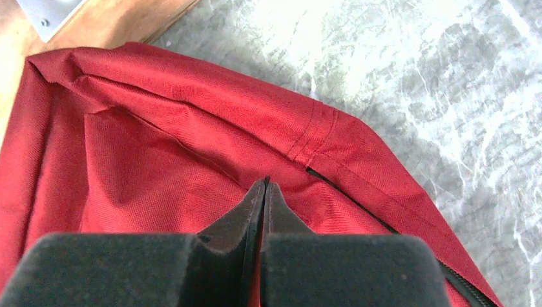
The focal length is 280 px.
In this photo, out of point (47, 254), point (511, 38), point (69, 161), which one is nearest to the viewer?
point (47, 254)

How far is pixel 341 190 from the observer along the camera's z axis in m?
0.20

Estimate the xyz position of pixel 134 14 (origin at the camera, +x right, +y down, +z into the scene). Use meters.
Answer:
(-0.118, -0.119, 0.241)

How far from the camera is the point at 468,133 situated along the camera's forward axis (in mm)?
200

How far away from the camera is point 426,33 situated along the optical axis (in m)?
0.20

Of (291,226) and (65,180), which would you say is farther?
(65,180)

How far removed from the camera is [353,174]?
0.631ft

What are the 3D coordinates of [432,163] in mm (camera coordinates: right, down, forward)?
(122, 7, 208)

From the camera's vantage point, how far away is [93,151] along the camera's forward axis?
20.6 centimetres

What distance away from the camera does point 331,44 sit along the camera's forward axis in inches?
8.48

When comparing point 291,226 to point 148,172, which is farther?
point 148,172

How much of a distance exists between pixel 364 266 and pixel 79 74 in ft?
0.78

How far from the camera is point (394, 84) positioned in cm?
20.8

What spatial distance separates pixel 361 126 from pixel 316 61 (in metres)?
0.07

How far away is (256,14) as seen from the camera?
0.23 meters

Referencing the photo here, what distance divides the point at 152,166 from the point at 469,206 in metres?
0.24

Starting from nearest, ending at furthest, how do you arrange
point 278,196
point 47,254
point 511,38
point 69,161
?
1. point 47,254
2. point 278,196
3. point 511,38
4. point 69,161

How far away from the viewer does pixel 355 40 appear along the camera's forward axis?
0.691 feet

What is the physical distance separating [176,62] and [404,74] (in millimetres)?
165

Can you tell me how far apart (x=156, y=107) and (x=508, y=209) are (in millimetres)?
270

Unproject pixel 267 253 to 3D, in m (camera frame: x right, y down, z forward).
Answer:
(0.000, 0.012, 0.032)

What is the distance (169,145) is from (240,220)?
0.15 metres

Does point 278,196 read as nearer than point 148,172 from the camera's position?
Yes
